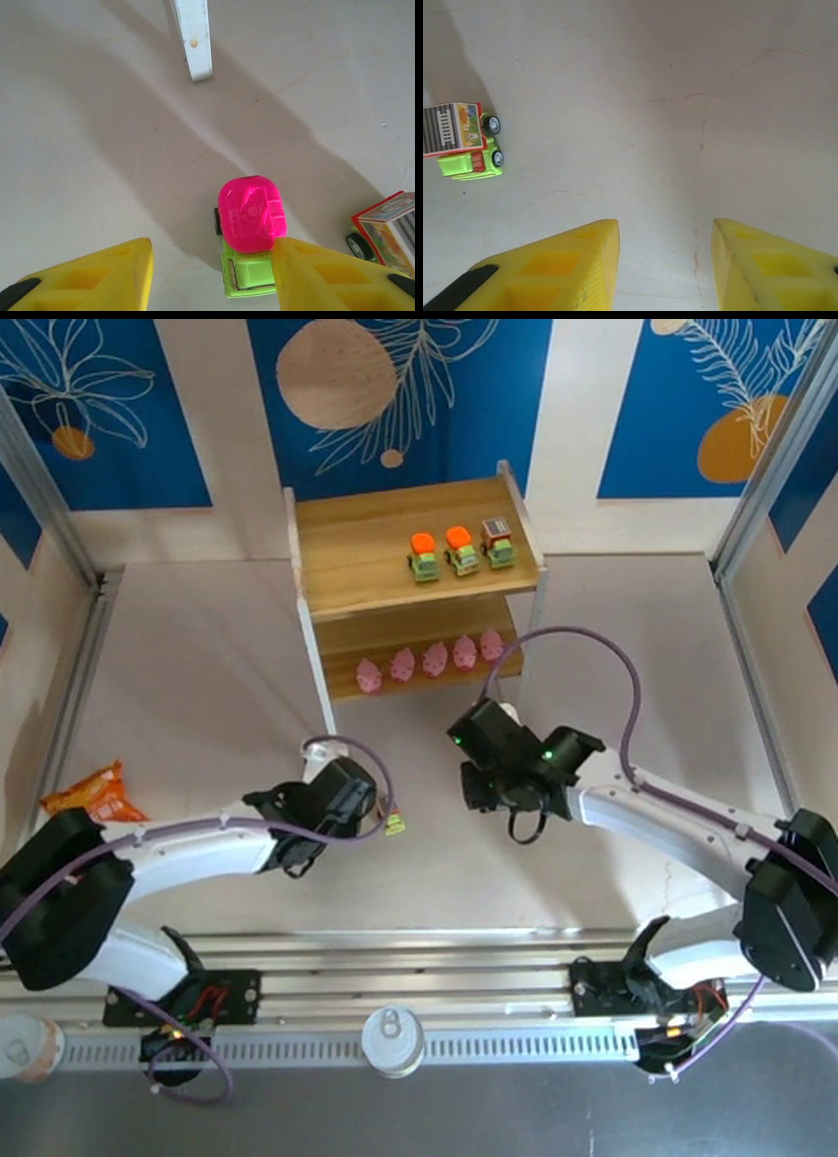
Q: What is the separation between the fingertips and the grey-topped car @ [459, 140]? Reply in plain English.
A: That's about 14.4cm.
